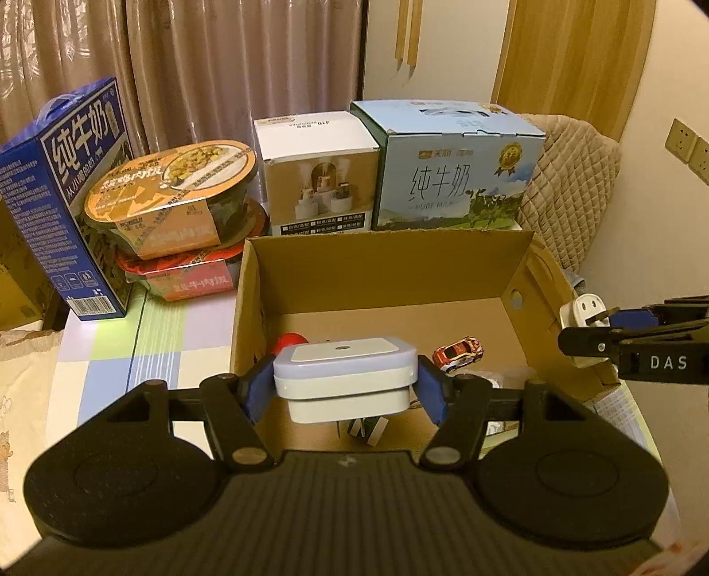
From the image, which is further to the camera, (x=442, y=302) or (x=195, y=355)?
(x=442, y=302)

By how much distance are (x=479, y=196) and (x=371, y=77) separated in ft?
2.834

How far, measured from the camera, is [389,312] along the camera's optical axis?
0.424 m

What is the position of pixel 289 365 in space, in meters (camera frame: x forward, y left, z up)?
(0.122, 0.022, -0.032)

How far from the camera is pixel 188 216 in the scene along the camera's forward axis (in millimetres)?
300

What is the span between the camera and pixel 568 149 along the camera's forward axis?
1.796ft

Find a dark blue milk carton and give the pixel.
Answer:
[61, 199]

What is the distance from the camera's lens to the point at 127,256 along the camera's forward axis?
1.133 feet

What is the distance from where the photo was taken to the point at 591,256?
822 mm

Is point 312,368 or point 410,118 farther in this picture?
point 410,118

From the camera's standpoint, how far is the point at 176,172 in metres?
0.317

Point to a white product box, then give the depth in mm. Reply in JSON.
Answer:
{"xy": [319, 177], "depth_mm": 357}

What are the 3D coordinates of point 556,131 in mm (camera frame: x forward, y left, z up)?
(518, -422, 300)

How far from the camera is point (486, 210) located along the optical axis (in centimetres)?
47.9

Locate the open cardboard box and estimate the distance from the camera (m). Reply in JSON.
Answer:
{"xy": [385, 262], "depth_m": 0.362}

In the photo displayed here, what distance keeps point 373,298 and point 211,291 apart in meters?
0.214

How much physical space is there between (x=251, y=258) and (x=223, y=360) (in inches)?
5.62

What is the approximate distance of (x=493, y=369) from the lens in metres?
0.373

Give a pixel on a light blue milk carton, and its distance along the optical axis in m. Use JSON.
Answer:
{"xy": [451, 168], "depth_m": 0.395}

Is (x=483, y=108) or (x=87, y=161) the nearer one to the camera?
(x=87, y=161)

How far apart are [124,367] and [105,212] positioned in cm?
19.8

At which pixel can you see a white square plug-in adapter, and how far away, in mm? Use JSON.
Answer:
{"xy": [346, 372], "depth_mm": 123}
